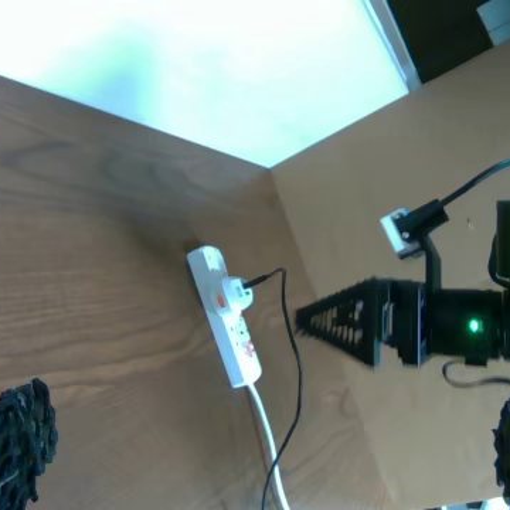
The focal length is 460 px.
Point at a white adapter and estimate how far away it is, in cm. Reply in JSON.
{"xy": [227, 298], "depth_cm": 63.2}
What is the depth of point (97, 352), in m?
0.467
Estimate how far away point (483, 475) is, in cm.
87.7
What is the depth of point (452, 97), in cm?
89.9
